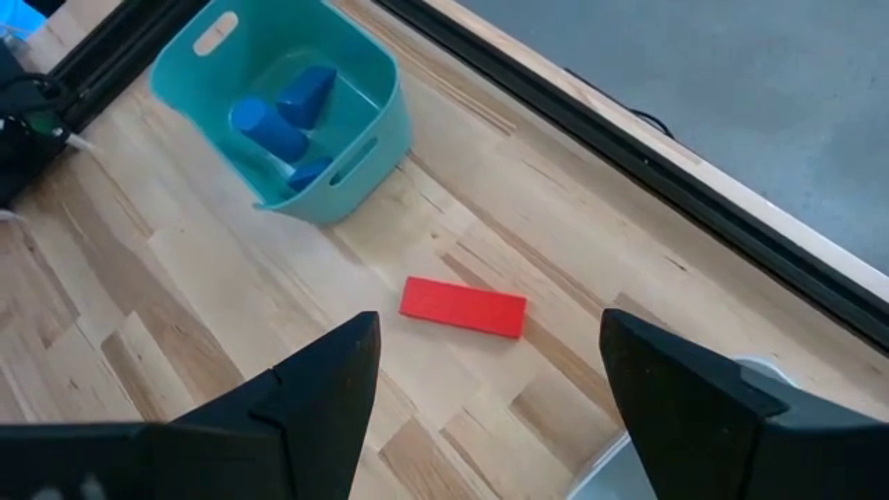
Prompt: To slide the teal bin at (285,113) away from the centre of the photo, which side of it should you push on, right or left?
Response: right

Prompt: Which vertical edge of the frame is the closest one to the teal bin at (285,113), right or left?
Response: left

